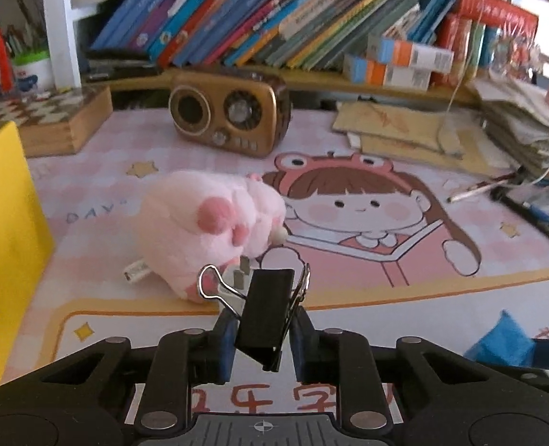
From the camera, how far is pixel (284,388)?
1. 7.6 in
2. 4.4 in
1
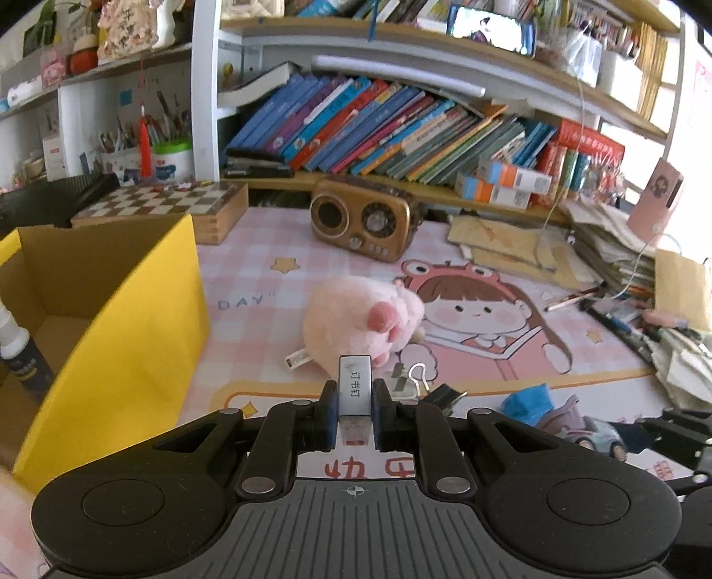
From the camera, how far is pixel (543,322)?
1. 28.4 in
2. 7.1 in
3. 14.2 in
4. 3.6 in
3
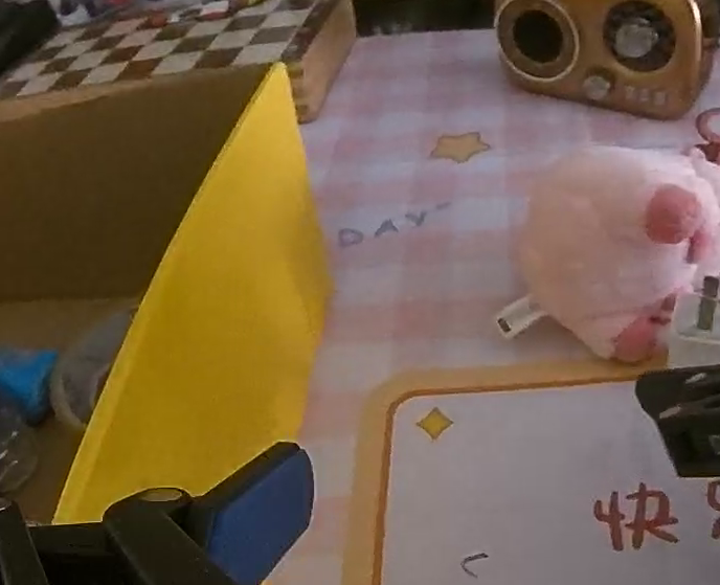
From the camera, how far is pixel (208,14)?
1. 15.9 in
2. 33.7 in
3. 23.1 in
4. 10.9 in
3
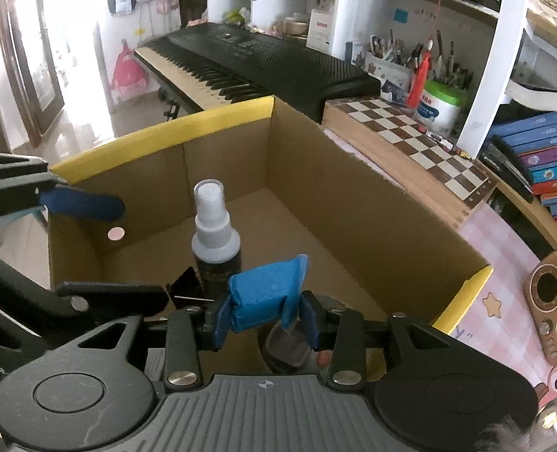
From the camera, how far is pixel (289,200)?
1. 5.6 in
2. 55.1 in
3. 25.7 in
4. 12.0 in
4
